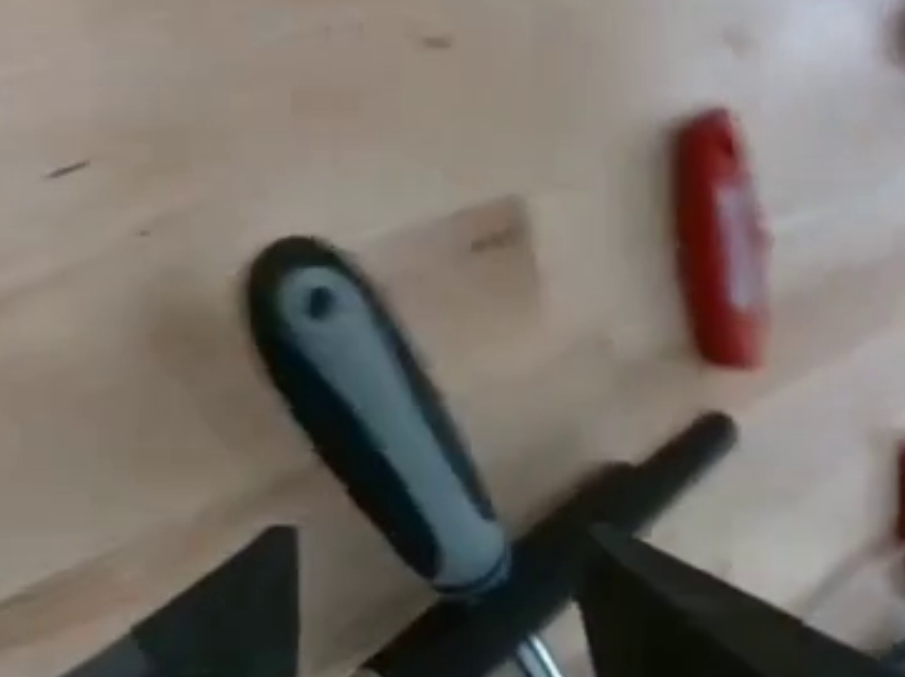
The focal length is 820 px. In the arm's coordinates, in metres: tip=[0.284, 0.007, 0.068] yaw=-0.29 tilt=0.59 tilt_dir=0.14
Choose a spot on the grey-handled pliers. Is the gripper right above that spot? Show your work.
Grey-handled pliers: at (377, 445)
Where the gripper would land: (235, 478)
Offset right in the image ~ 0.011 m
Offset up in the image ~ 0.012 m
Image right, in the arm's axes = (cos(yaw), sin(yaw)) = (cos(-0.29), sin(-0.29)) = (0.958, -0.286)
Image up, in the arm's axes = (-sin(yaw), cos(yaw)) = (0.286, 0.958)
Move = offset right * image right + offset up * image up = 0.011 * (0.958, -0.286) + 0.012 * (0.286, 0.958) = (0.014, 0.008) m
Goal = tip + move = (0.284, 0.007) + (0.014, 0.008) = (0.298, 0.015) m
Distance to move = sqrt(0.014**2 + 0.008**2) = 0.016 m
Lined up (within 0.02 m)? 0.016 < 0.02, so yes
